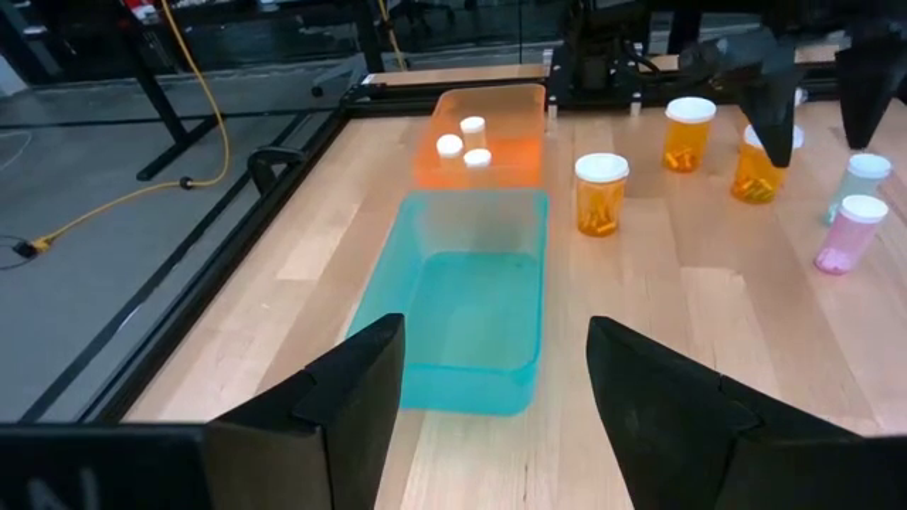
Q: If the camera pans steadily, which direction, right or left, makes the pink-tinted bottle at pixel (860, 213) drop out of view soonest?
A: Left
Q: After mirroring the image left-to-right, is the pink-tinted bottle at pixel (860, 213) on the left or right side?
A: Left
